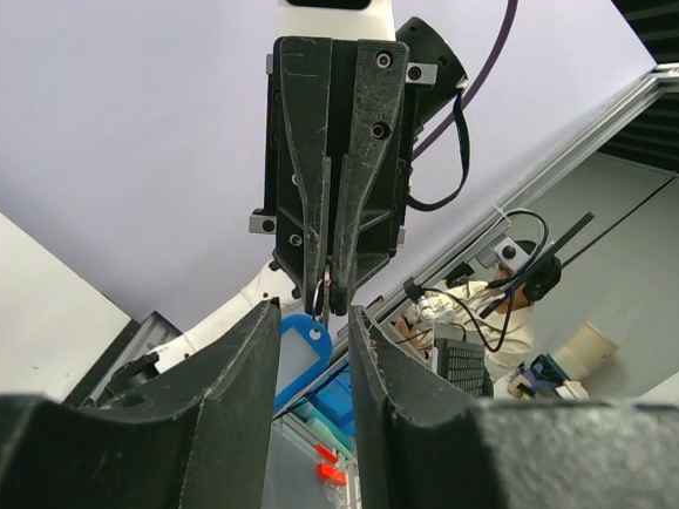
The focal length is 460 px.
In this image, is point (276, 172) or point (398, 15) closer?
point (276, 172)

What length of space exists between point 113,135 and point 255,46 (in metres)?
0.281

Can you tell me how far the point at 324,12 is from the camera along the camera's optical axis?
219 millimetres

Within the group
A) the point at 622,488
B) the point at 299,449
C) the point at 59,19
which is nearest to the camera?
the point at 622,488

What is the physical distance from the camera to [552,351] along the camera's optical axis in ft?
10.080

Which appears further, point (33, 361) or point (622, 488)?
point (33, 361)

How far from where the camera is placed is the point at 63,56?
2.358 ft

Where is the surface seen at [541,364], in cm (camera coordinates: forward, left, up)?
(294.5, -128.1, -69.7)

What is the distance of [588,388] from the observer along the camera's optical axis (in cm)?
273.6

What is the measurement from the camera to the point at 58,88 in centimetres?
73.3

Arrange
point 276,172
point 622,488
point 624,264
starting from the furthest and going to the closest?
point 624,264
point 276,172
point 622,488

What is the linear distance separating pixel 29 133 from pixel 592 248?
3.736 metres

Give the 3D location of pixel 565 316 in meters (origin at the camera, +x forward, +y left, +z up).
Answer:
(3.230, -1.574, -0.429)

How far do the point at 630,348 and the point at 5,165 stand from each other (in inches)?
123.24

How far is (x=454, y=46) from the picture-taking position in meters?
0.727

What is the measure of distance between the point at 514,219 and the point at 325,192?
2.301ft

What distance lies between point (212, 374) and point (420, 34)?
0.832 feet

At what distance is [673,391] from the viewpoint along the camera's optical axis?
2.307 meters

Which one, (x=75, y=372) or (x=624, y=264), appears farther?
(x=624, y=264)

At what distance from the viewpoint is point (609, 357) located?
9.188 feet

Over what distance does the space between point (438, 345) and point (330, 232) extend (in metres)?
0.584

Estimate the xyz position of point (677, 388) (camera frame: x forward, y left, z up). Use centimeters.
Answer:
(230.4, -167.6, -66.7)

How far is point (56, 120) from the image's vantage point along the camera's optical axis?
750 mm
